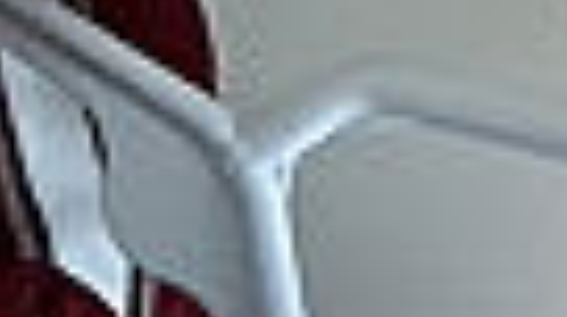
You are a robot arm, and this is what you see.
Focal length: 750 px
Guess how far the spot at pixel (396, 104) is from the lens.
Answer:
6.2 inches
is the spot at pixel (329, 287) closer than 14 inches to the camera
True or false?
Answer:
true
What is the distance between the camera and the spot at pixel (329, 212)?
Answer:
6.2 inches
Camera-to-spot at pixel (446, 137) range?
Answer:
6.2 inches
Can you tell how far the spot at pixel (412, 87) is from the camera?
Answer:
6.2 inches
